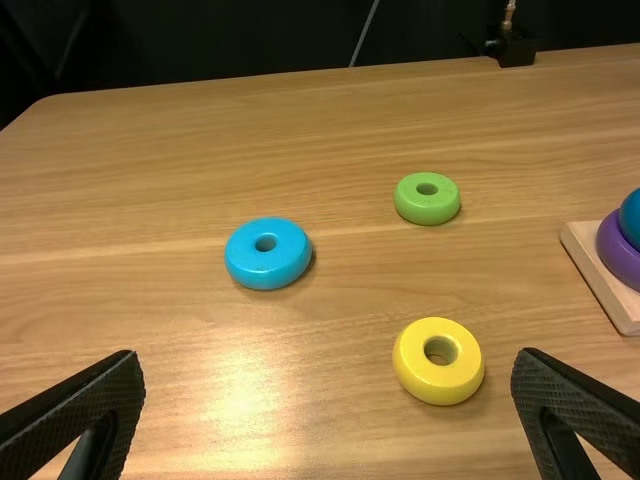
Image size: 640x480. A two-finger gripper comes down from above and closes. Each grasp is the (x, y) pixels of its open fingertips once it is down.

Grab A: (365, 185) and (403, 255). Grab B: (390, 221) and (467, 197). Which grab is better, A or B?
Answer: B

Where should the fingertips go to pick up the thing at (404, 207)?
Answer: [[380, 199], [472, 209]]

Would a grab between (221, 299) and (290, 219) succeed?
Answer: Yes

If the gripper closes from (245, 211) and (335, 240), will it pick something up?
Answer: No

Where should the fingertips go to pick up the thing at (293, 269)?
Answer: [[213, 273], [323, 246]]

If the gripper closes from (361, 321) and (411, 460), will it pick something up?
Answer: No

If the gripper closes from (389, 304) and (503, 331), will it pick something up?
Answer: No

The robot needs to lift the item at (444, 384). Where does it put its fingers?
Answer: [[376, 349], [500, 390]]

